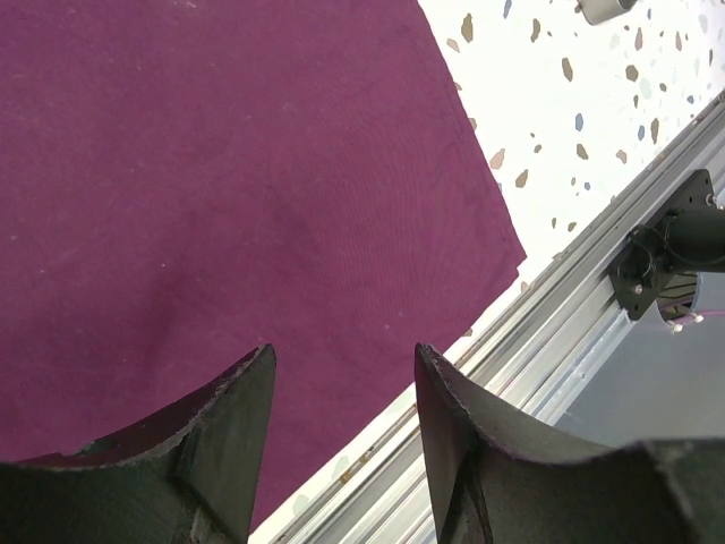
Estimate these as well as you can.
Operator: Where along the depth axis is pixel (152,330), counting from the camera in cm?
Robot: 22.4
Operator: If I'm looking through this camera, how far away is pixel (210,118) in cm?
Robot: 22.9
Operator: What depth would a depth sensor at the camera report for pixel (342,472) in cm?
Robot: 29.2
